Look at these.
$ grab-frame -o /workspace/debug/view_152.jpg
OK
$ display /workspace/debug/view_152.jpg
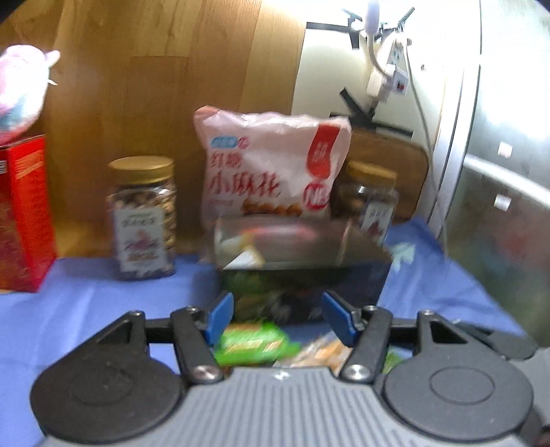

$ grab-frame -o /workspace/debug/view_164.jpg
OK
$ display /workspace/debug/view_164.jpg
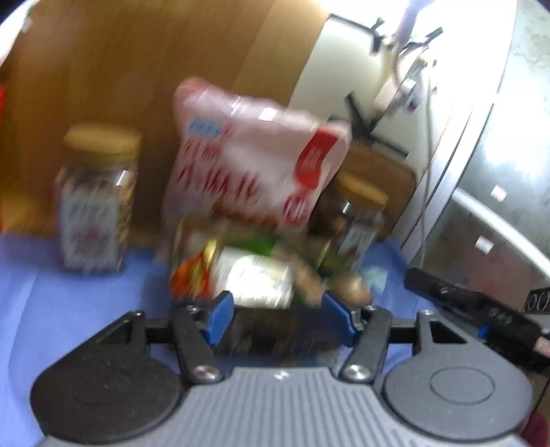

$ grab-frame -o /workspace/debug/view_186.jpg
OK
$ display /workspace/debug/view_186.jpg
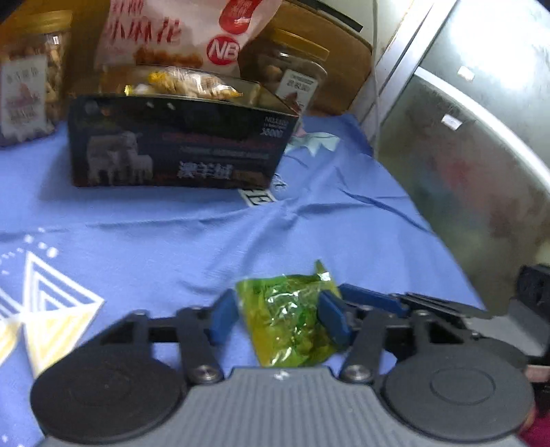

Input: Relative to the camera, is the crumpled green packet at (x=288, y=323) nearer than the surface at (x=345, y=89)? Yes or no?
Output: yes
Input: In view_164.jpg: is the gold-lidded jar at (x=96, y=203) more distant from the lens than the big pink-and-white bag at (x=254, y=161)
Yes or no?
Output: no
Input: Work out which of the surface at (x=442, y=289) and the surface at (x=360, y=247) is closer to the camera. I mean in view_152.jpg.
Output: the surface at (x=360, y=247)
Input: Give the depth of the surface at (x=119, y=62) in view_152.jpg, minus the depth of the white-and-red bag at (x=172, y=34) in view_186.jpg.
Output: 4.2 cm
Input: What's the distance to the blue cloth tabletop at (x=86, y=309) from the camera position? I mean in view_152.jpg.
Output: ~22.8 cm
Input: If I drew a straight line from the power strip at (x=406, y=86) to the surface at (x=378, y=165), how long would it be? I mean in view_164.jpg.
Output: ~16.7 cm
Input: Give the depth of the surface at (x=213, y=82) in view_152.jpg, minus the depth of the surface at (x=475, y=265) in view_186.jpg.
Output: -8.8 cm
